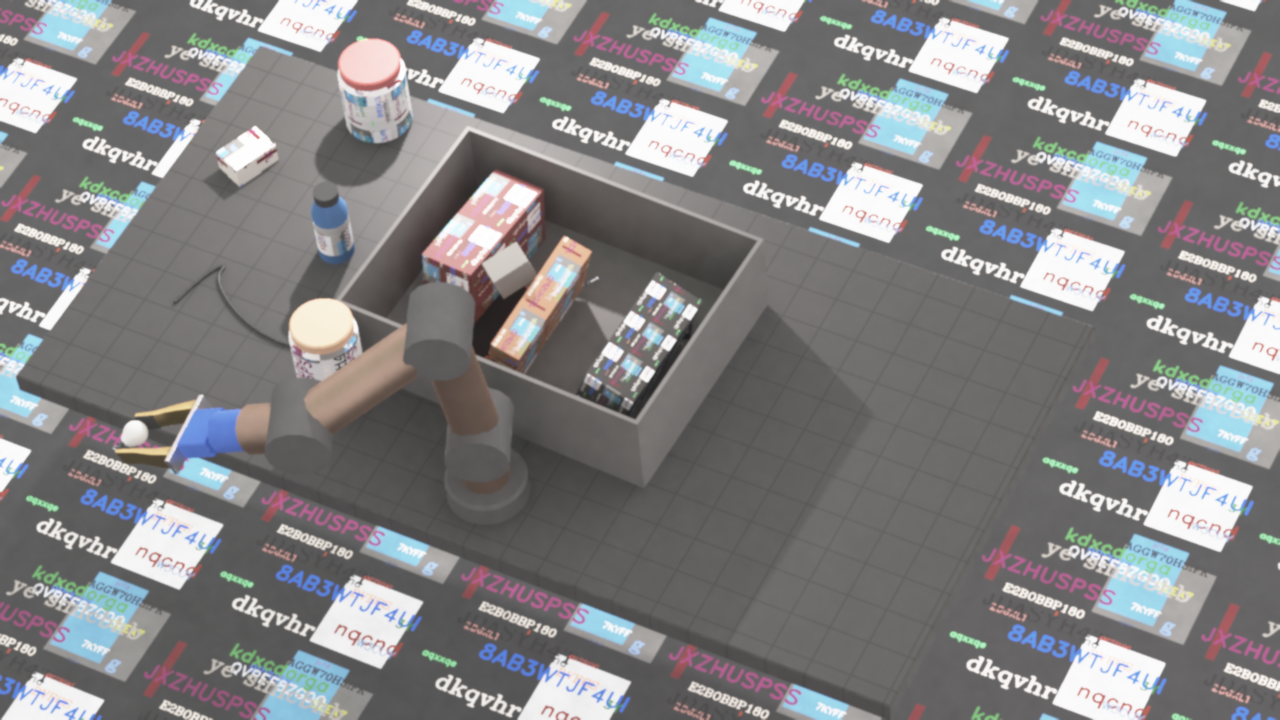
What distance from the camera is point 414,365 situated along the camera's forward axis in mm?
4156

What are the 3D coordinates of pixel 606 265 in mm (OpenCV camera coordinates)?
(-40, -113, 4595)

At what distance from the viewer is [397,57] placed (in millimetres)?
4680

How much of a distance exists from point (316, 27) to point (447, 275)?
4.699 ft

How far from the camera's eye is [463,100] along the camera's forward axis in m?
5.726

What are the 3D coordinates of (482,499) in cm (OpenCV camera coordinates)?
(-17.8, 15.8, 435.3)

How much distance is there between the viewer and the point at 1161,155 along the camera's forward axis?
5572 millimetres

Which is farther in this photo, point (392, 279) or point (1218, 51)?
point (1218, 51)

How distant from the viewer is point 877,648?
4235 millimetres

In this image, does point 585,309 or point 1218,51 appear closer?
point 585,309

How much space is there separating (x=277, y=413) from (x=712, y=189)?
1519 millimetres

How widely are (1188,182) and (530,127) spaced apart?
3.167 ft

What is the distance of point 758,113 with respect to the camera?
5672mm

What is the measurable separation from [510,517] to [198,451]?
0.366 metres

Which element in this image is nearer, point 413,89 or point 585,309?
point 585,309

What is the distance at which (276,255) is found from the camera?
4.642 metres

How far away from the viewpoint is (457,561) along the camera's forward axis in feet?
17.084
